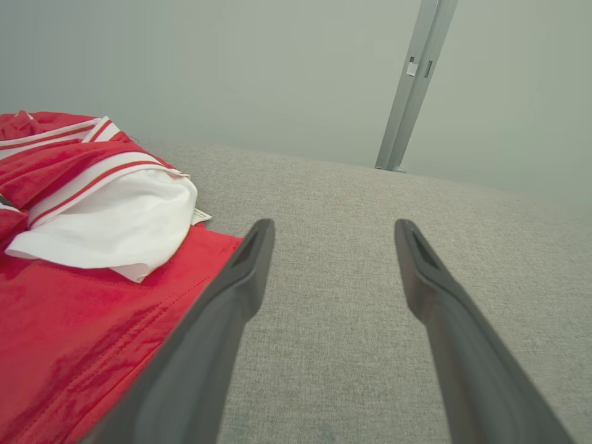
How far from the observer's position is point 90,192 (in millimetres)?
231

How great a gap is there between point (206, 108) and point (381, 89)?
39.3 centimetres

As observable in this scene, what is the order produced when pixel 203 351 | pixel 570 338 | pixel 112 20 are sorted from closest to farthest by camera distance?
pixel 203 351
pixel 570 338
pixel 112 20

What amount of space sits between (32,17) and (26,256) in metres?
0.682

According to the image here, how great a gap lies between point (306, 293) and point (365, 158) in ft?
1.885

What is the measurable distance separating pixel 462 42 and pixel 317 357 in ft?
2.264

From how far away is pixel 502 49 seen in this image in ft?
1.910

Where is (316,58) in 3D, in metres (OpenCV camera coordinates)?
(0.041, -0.340, 0.613)

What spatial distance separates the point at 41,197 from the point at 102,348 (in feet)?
0.450

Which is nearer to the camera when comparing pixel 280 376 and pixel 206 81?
pixel 280 376

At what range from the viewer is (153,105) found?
0.691 metres

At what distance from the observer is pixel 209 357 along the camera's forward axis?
0.216 ft

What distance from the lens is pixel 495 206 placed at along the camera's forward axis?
0.389 m

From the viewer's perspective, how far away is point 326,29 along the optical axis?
58.1 cm

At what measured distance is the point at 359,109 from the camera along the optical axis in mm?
670

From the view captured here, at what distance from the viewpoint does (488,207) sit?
0.384 m

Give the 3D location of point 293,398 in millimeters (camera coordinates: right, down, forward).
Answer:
(-1, 102, 177)

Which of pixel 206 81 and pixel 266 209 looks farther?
pixel 206 81

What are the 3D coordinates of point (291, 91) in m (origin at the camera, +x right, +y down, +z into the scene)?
(-0.010, -0.286, 0.657)

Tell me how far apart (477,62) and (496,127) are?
0.559 ft

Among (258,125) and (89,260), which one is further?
(258,125)

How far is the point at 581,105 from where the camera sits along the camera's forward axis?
2.069 feet

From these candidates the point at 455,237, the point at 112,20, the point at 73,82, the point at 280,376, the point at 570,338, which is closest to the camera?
the point at 280,376
